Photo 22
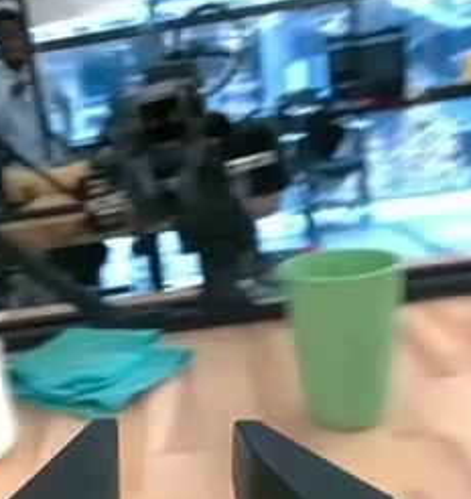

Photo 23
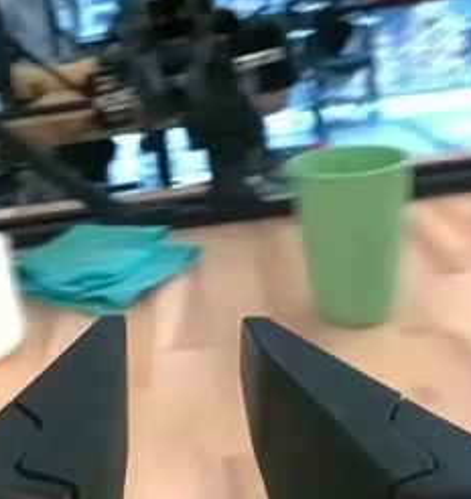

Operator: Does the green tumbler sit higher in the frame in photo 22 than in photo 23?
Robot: No
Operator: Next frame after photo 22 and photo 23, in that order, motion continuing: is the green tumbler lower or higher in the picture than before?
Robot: Higher
